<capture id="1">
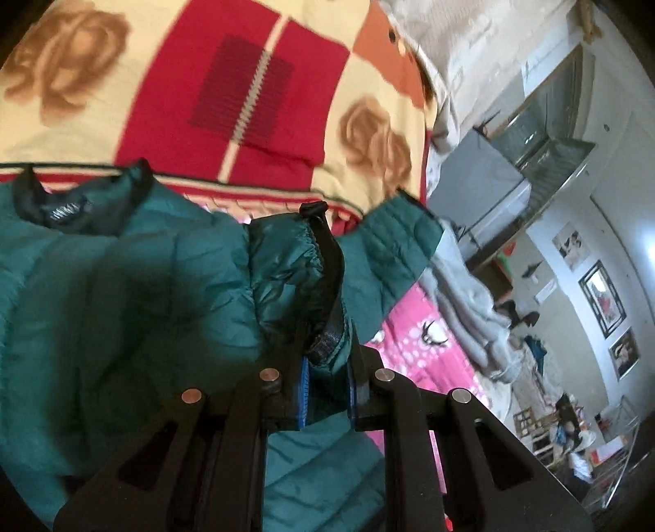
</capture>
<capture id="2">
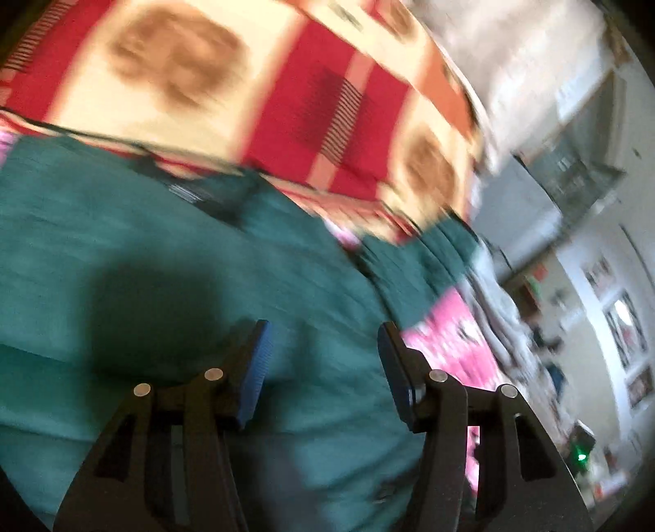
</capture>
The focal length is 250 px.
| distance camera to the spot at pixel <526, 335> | 435 mm |
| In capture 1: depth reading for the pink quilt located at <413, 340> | 380 mm |
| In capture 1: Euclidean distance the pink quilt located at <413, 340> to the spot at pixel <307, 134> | 360 mm |
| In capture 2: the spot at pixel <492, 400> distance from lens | 65 mm |
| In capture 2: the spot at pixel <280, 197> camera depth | 334 mm |
